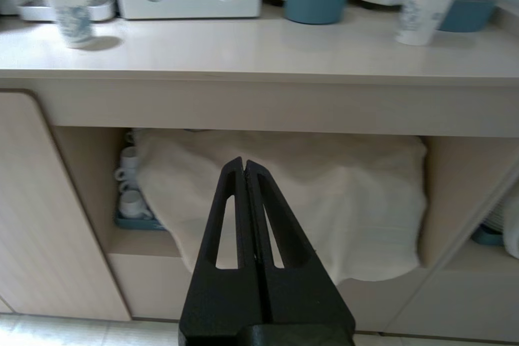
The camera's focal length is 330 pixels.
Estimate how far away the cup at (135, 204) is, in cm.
88.4
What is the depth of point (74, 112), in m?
0.55
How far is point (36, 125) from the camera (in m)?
0.56
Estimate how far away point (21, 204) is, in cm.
70.7
